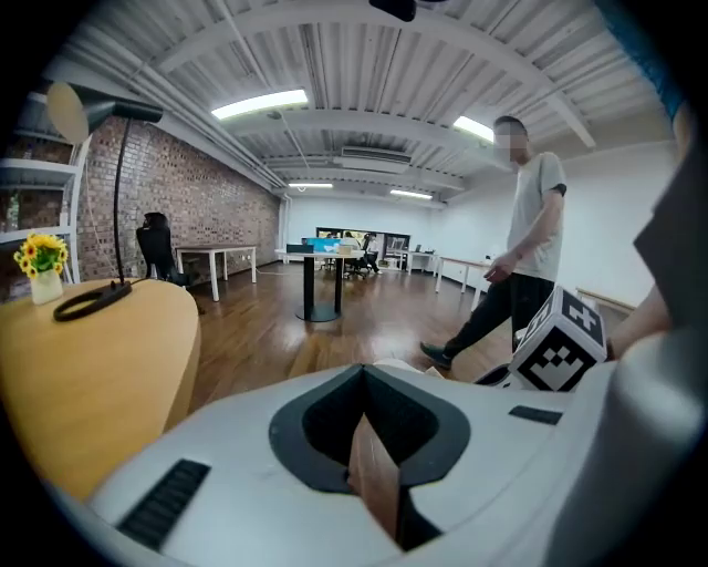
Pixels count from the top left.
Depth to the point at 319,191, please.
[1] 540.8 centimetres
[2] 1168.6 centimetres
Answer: 1
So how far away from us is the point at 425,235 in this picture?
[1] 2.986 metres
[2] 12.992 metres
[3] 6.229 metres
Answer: 3
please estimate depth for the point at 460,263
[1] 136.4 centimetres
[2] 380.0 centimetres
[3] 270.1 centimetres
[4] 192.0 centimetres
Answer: 3
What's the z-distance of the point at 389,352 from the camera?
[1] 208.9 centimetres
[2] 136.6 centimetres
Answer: 2
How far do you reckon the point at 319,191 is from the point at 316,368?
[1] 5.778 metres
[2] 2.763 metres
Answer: 1
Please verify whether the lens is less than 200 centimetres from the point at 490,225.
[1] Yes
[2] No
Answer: 2
